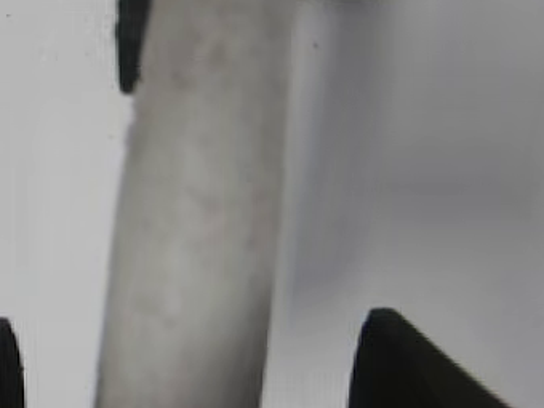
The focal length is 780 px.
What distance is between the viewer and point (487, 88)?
223mm

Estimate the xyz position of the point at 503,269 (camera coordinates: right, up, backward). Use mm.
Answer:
(69, -20, -246)

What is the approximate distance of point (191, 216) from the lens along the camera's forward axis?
76 millimetres

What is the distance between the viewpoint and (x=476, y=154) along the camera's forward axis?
0.230 meters

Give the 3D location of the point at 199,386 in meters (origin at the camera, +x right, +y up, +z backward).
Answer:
(-0.007, -0.019, -0.080)

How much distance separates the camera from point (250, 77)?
2.94 inches

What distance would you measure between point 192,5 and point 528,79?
16.9 centimetres

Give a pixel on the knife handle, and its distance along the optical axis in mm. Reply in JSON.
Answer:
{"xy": [194, 229], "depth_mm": 76}

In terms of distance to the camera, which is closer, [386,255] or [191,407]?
[191,407]

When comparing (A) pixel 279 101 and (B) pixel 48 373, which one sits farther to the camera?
(B) pixel 48 373

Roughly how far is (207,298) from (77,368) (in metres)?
0.190

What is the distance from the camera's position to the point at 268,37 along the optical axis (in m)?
0.075

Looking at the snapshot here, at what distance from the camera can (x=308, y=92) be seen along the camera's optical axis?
8.70 inches

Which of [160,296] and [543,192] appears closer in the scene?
[160,296]

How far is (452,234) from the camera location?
240 mm

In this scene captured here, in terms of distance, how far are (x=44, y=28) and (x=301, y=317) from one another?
0.384 feet

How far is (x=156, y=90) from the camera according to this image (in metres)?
0.075

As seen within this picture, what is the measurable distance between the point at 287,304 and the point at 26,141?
0.094 m
